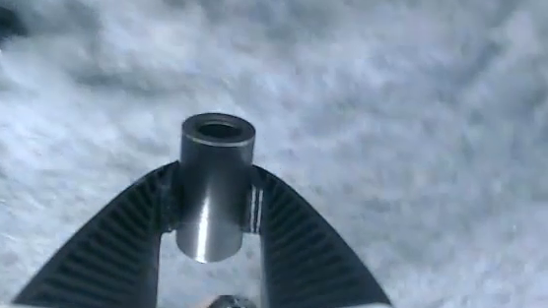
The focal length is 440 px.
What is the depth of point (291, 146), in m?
0.177
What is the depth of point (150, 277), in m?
0.091
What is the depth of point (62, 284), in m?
0.082
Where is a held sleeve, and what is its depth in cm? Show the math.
Position in the image: (216, 166)
Endpoints: (209, 262), (228, 115)
Size in the image = sqrt((228 - 209)**2 + (262 - 115)**2) = 148 px
Physical size ~ 3.9 cm
Depth = focal length * physical size / size in the image = 440 * 3.9 / 148 = 11.6 cm
